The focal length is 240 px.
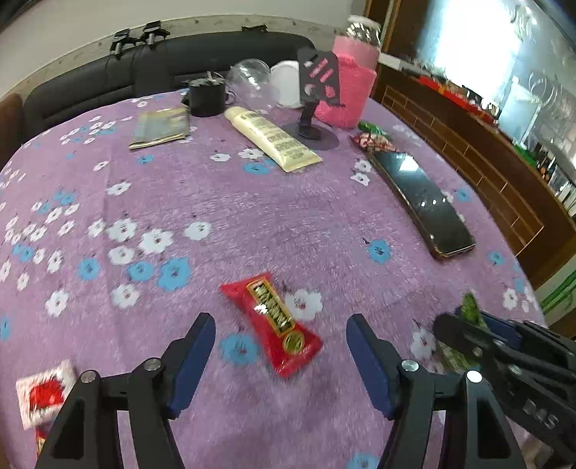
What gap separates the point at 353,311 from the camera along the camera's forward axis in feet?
0.503

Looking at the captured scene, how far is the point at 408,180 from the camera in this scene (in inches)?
9.91

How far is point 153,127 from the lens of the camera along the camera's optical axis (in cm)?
27.4

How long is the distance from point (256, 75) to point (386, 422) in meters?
0.437

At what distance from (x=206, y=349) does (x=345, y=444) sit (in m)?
0.099

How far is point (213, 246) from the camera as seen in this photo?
6.71 inches

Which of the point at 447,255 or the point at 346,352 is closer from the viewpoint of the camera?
the point at 346,352

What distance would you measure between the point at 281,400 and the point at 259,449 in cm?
3.3

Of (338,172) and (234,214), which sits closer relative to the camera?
(234,214)

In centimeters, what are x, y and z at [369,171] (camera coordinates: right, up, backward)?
(9.6, 7.5, -26.4)

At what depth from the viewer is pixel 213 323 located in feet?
0.352

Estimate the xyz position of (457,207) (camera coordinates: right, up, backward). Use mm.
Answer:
(217, 39, -248)

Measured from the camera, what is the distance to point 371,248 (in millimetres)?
192

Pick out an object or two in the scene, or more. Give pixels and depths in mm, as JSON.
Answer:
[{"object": "red snack bar packet", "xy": [274, 323], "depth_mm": 129}, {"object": "black cup", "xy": [206, 96], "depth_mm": 296}, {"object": "flat pouch", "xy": [162, 127], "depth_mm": 274}, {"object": "purple flowered tablecloth", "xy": [245, 203], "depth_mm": 203}]

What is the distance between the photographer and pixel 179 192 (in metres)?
0.201

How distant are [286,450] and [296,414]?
24 millimetres

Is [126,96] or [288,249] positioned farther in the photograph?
[126,96]

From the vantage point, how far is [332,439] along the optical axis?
9.7 centimetres
